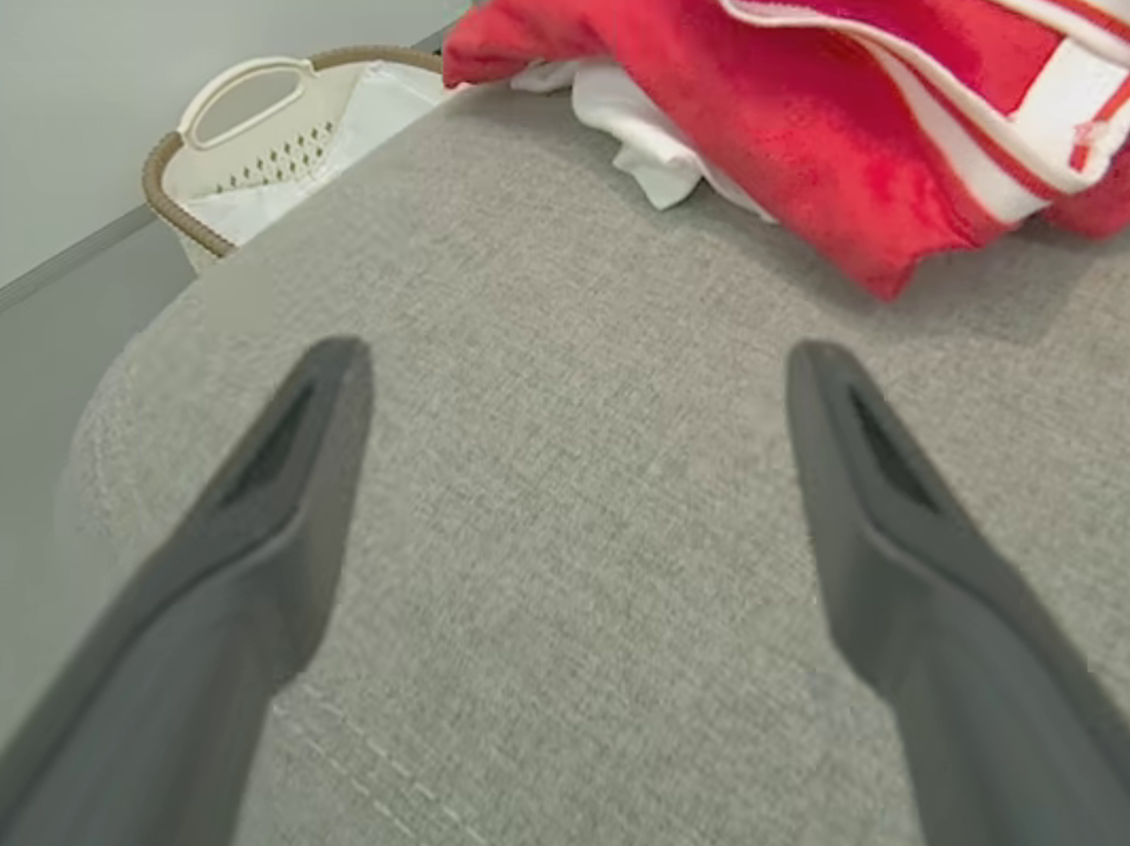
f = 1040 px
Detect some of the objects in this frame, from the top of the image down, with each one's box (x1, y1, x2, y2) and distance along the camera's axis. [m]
beige laundry basket: [142, 45, 441, 274], 0.771 m
white cloth: [511, 59, 772, 221], 0.255 m
white cloth: [180, 61, 445, 246], 0.756 m

